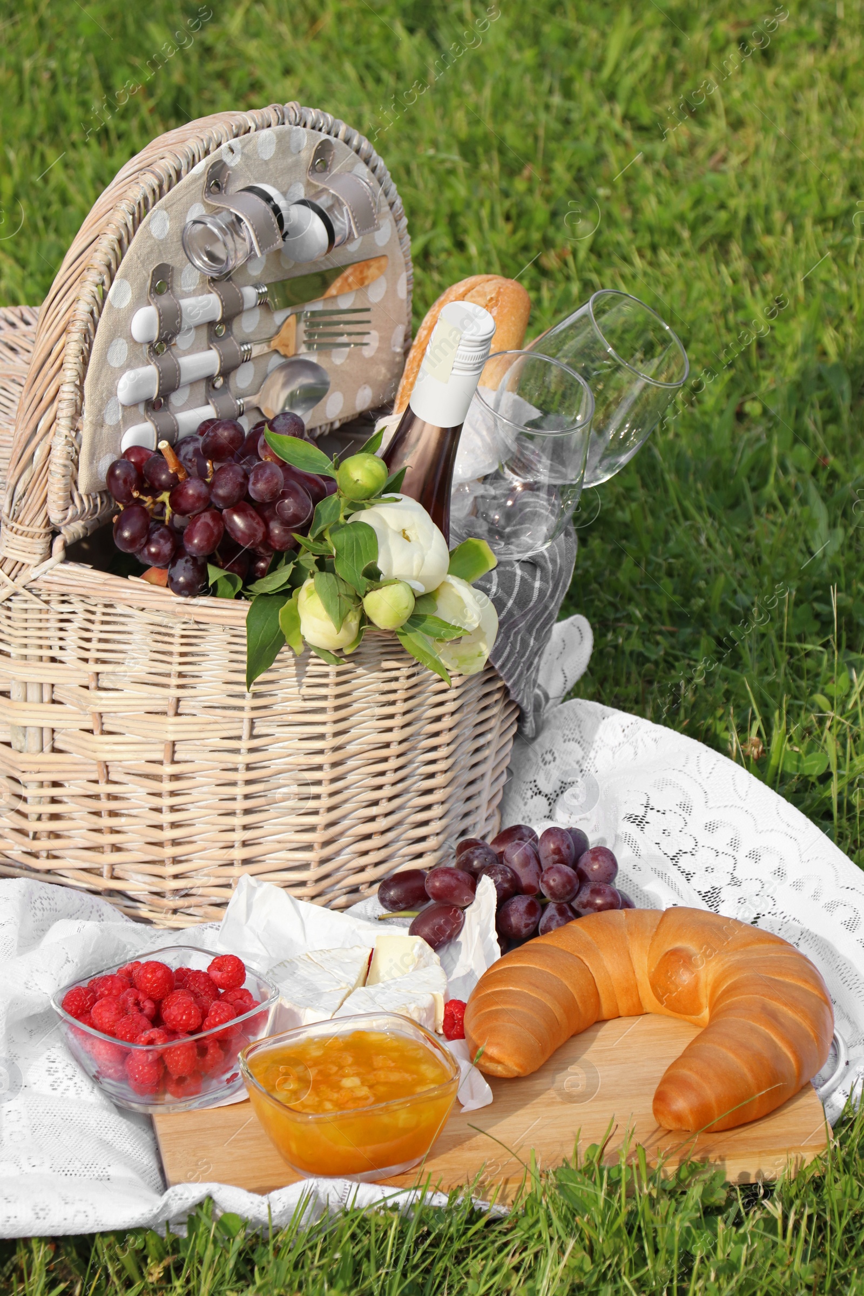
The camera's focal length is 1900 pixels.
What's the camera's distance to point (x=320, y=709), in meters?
The camera is 1.236 meters from point (x=320, y=709).
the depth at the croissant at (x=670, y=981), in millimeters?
1190 millimeters or so.
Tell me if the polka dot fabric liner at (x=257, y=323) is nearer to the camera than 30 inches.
no
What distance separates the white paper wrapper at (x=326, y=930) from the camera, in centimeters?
Estimated at 125.4 centimeters.
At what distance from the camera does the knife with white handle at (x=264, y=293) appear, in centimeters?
Estimated at 136.8 centimeters.
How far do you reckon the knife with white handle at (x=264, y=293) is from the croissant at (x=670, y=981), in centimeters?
That's roughly 56.5 centimeters.
